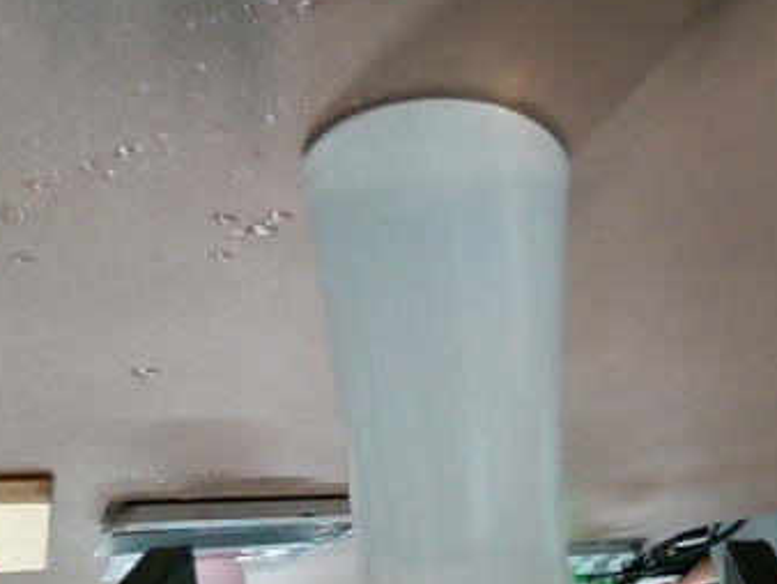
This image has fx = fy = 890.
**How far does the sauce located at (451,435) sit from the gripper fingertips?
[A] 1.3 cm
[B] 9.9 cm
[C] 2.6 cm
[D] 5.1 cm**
D

